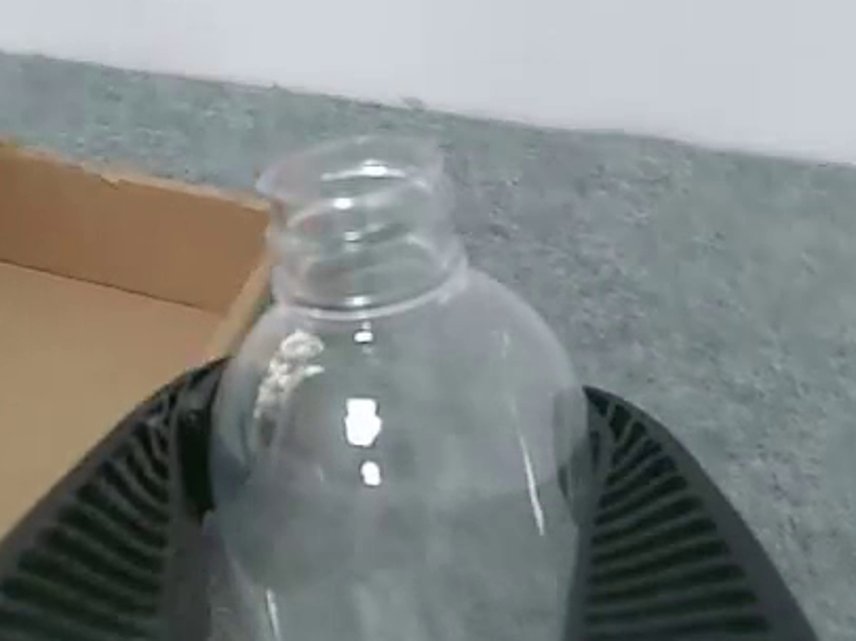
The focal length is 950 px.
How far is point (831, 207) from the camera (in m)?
0.45
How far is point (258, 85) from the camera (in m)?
0.49
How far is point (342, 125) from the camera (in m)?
0.47
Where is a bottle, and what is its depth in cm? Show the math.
Pixel: (399, 452)
Edge pixels: (211, 420), (585, 420)
Size in pixels = 585 - 211 = 374 px
Real size ~ 4.5 cm
Distance from the camera = focal length * real size / size in pixels = 950 * 4.5 / 374 = 11.4 cm
